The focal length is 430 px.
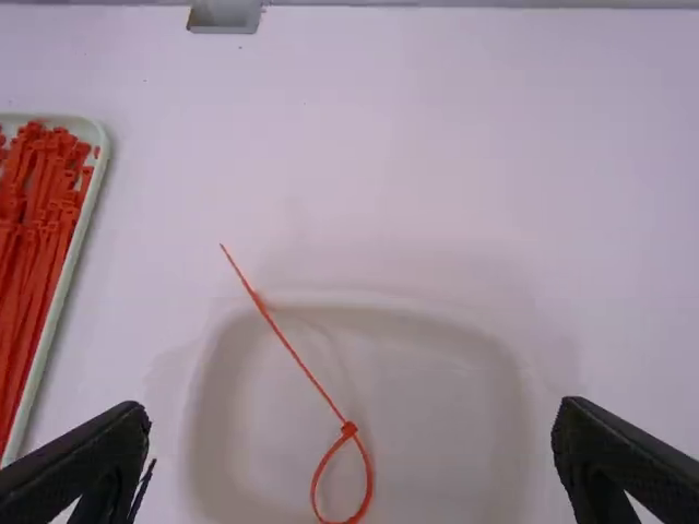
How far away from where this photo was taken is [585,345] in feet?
0.858

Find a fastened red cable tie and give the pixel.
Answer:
[348, 429]

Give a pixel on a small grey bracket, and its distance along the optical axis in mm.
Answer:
[224, 16], 374 mm

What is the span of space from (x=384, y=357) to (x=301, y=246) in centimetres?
9.5

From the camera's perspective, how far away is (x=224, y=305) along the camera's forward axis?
29.1cm

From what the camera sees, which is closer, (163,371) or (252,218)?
(163,371)

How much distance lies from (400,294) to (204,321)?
0.132 metres

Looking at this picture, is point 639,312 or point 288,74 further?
point 288,74

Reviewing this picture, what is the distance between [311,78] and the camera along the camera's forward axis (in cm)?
34.1

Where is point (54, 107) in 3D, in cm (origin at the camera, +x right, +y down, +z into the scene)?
(-24.9, -13.4, 35.6)

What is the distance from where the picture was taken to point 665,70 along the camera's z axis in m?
0.314

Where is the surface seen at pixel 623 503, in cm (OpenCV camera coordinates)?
(5.1, 4.5, 8.0)

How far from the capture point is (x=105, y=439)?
80 millimetres

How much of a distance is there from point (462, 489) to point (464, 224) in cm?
16.4

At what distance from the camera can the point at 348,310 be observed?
9.97 inches

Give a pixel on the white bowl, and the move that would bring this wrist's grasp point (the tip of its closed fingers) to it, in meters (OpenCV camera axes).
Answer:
[459, 382], offset (0.065, 0.035, 0.163)

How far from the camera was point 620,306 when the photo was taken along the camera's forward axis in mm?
267

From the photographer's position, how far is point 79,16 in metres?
0.385

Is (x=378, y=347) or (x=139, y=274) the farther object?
(x=139, y=274)

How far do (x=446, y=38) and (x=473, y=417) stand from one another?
0.939 ft
